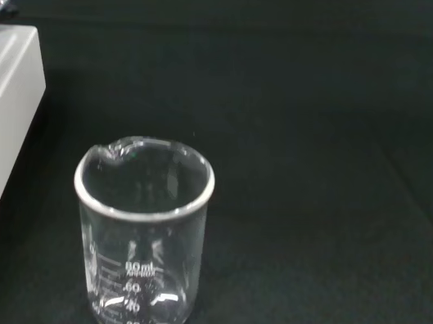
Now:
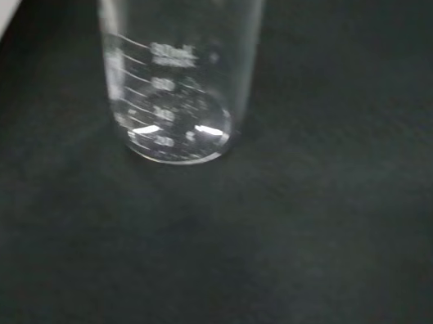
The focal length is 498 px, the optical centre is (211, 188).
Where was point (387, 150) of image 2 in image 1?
[312, 315]
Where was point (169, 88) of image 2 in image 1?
[137, 289]
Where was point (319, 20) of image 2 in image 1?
[254, 197]
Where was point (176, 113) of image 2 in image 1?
[142, 305]
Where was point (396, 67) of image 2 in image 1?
[316, 237]
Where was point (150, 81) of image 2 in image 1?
[121, 285]
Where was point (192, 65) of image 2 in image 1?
[153, 273]
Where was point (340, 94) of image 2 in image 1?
[273, 265]
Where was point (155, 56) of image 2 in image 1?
[126, 271]
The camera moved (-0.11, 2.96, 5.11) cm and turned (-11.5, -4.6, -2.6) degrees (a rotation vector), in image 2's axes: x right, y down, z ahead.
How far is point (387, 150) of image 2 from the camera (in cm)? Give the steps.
Same point in image 1: (312, 315)
Lens distortion: small
With the camera's turn undone = (312, 315) rotated by (11.5, 4.6, 2.6) degrees = (347, 219)
Shift in y = 219 − 150 = 69 px
Pixels from centre = 219 − 188 = 31 px
Depth = (focal length × move down − pixels from centre × move ahead) / shift = (498 × 2.96 − 31 × 5.11) / 69 = (1474.08 − 158.41) / 69 = 1315.67 / 69 = 19.1 cm
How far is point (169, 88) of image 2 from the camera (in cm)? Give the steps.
Same point in image 1: (137, 289)
Lens distortion: small
With the camera's turn undone = (137, 289) rotated by (11.5, 4.6, 2.6) degrees = (176, 185)
Shift in y = 185 − 88 = 97 px
Pixels from centre = 185 − 188 = -3 px
Depth = (focal length × move down − pixels from centre × move ahead) / shift = (498 × 2.96 − (-3) × 5.11) / 97 = (1474.08 − (-15.33)) / 97 = 1489.41 / 97 = 15.4 cm
